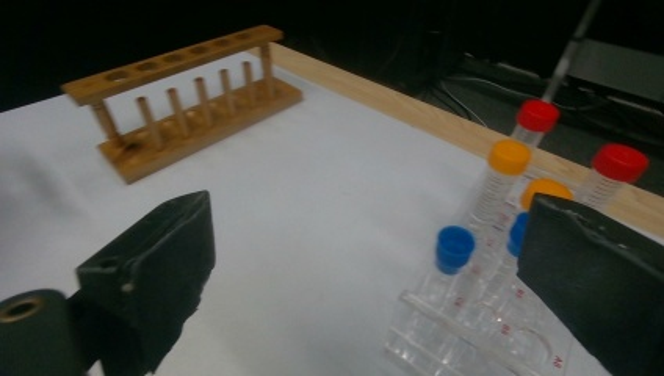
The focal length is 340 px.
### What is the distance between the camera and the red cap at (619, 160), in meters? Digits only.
0.176

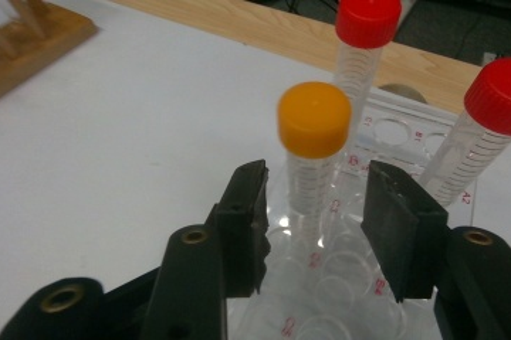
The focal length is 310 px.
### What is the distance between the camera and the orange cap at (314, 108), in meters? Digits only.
0.083

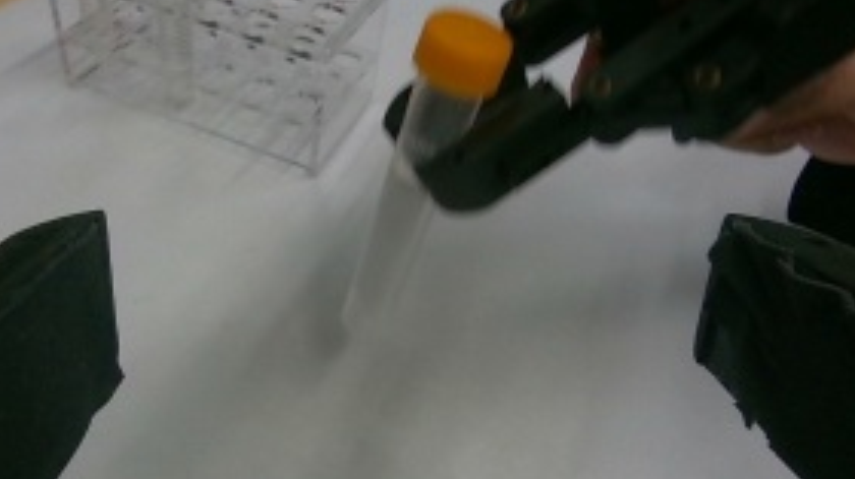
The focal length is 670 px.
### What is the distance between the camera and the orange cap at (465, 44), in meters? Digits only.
0.146

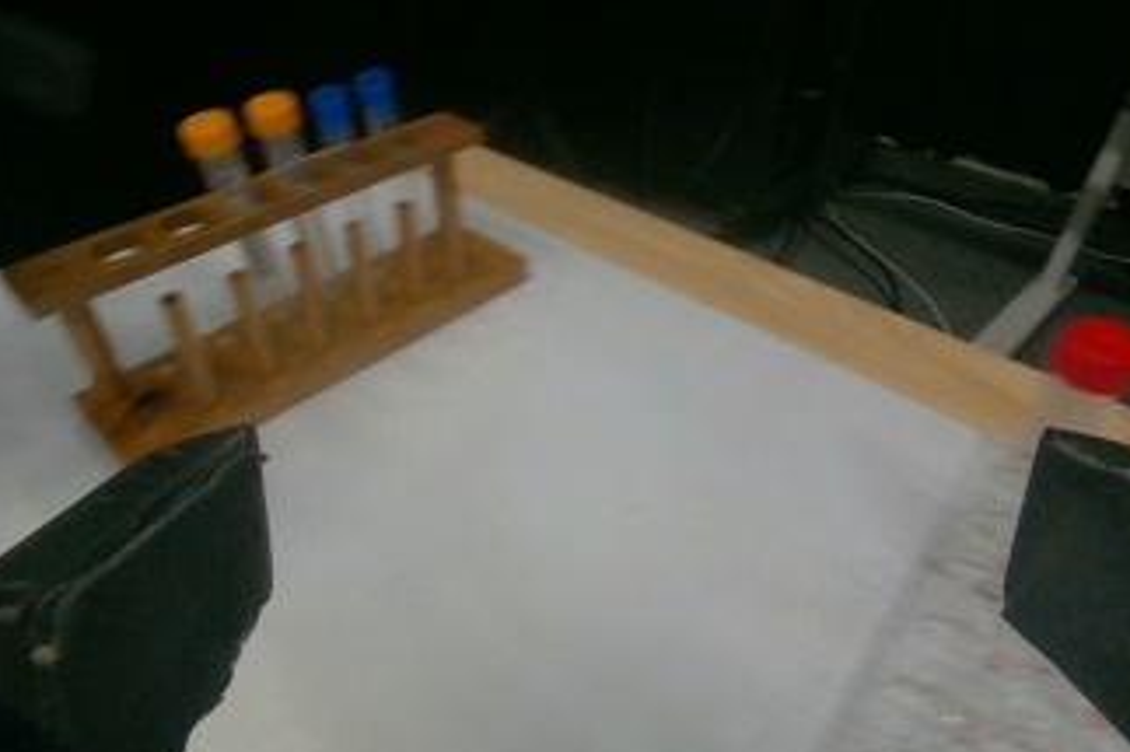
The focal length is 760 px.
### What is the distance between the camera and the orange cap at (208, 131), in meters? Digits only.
0.321

